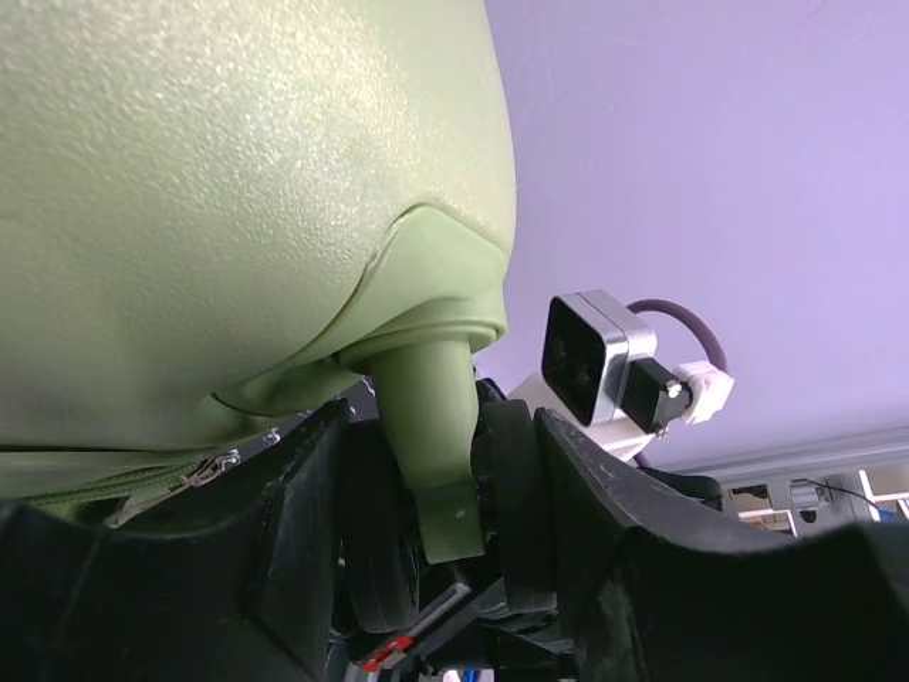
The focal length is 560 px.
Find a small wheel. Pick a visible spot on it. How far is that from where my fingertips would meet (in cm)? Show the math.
Where the fingertips would meet: at (449, 418), depth ~ 14.9 cm
Small wheel: at (379, 540), depth ~ 12.0 cm
Ahead = object depth - fingertip depth = 12.0 - 14.9 = -2.9 cm
Right of the fingertips ~ -1.5 cm
Down from the fingertips ~ 2.3 cm
Distance = sqrt(ahead**2 + right**2 + down**2) = sqrt((-2.9)**2 + (-1.5)**2 + 2.3**2) = 4.0 cm
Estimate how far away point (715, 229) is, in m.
0.530
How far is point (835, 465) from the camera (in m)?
0.690
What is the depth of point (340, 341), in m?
0.109
